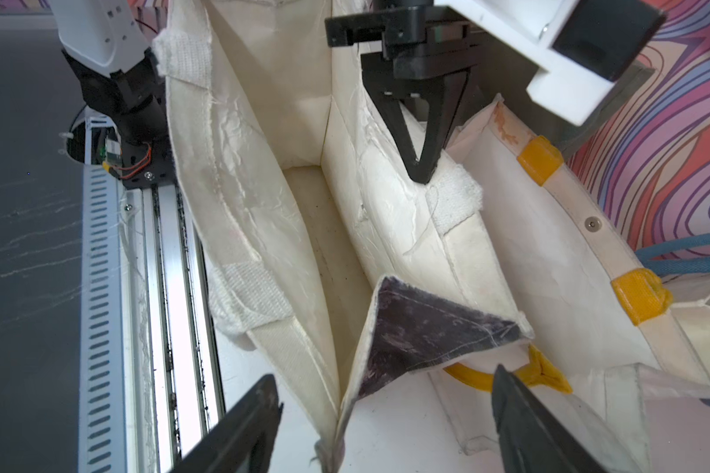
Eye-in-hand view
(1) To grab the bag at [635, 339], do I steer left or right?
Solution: Right
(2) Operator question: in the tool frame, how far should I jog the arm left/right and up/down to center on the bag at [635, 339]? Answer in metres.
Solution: Right by 0.226 m; down by 0.127 m
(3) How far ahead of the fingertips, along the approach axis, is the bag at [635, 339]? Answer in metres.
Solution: 0.140 m
